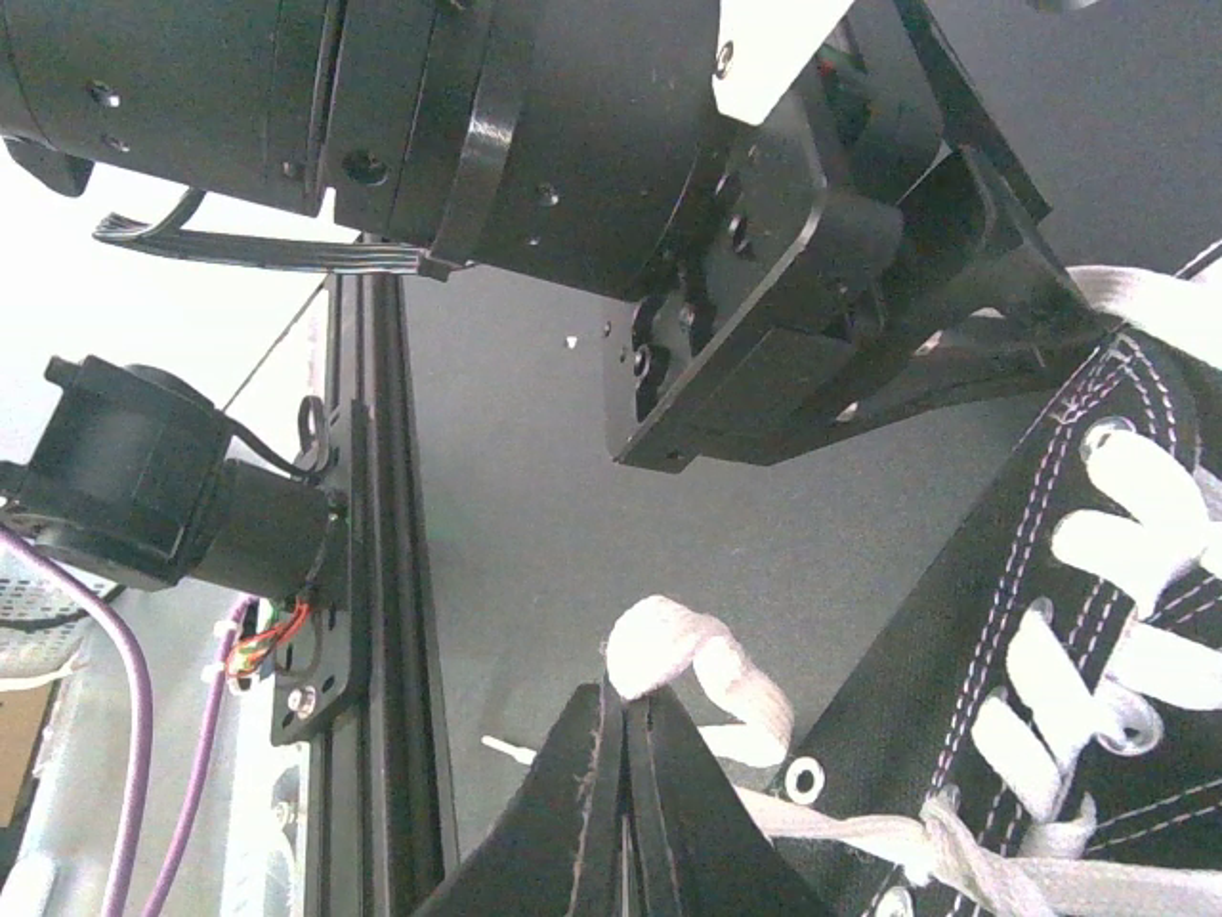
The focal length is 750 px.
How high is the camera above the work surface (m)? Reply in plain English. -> It's 0.173 m up.
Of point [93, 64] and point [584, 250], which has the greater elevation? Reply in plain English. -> It's point [93, 64].
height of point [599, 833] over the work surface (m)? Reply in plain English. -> It's 0.119 m up.
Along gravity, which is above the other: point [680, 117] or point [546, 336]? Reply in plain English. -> It's point [680, 117].
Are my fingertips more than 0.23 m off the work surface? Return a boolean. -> false
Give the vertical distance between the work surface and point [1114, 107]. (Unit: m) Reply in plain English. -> Its height is 0.000 m.
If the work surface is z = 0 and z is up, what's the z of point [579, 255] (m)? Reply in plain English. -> It's 0.112 m up.
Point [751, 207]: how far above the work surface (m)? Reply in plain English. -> It's 0.107 m up.
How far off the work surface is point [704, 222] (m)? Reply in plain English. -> It's 0.104 m up.
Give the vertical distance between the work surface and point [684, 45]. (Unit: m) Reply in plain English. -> It's 0.123 m up.
